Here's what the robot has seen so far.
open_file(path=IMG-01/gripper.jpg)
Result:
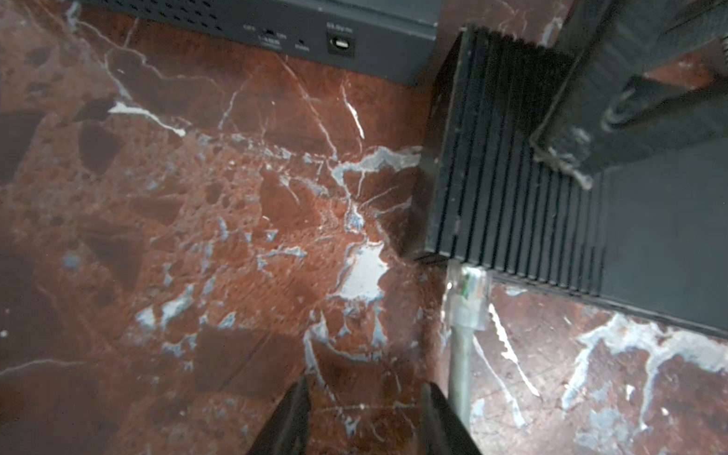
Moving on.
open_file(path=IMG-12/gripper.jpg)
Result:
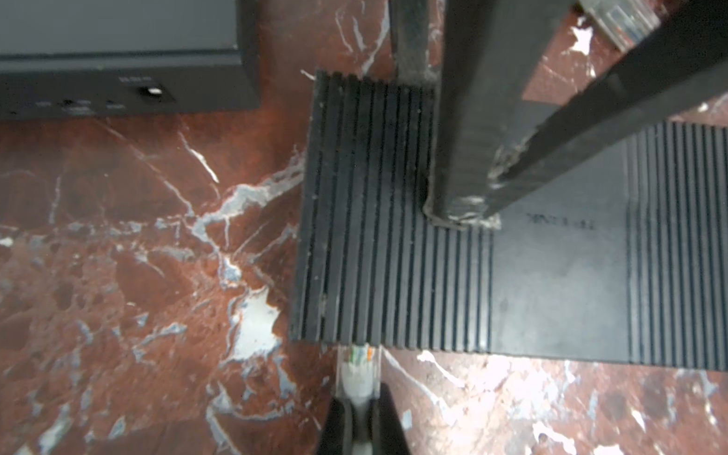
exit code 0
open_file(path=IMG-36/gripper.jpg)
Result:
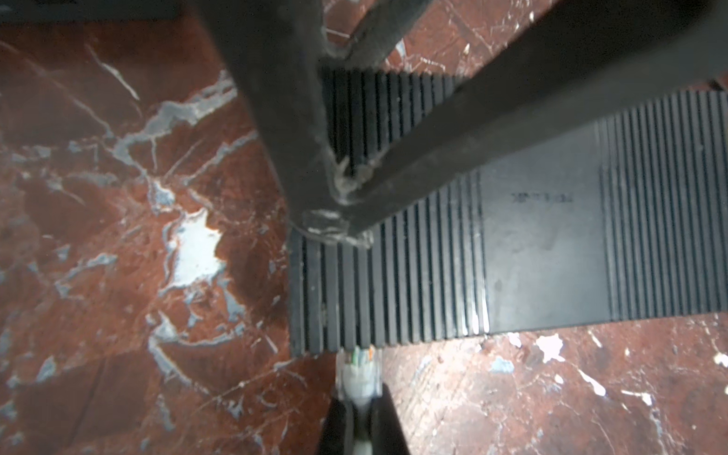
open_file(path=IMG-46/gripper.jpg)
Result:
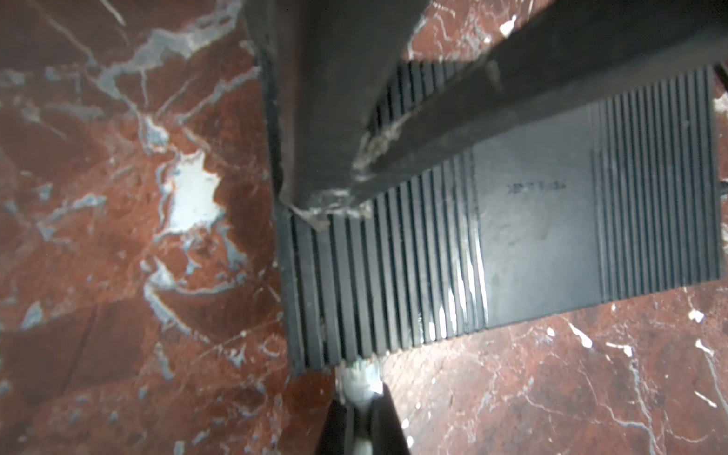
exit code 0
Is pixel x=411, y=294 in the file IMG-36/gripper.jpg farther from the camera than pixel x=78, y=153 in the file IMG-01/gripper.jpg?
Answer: no
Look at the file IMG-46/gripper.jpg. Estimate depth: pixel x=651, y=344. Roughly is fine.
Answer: about 132 mm
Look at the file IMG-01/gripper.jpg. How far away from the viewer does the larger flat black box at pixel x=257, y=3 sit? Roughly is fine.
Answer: about 95 mm
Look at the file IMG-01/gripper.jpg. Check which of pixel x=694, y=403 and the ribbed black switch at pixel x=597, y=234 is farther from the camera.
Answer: pixel x=694, y=403
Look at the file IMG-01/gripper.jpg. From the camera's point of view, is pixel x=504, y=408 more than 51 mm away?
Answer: yes
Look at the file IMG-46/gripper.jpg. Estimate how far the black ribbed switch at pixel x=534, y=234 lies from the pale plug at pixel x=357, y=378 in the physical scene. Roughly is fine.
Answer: about 60 mm
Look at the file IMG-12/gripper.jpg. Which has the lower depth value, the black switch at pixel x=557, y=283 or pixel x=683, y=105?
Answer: pixel x=683, y=105
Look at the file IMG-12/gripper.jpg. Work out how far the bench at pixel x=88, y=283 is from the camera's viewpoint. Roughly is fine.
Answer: about 97 mm
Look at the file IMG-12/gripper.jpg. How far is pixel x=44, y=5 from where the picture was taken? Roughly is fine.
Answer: about 79 mm
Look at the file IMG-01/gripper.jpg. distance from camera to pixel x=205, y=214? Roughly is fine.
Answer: about 106 mm
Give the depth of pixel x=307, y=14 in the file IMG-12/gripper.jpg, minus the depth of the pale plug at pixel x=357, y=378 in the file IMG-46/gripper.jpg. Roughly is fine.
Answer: 30 mm
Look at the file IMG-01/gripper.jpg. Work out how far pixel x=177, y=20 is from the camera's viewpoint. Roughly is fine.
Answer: about 110 mm
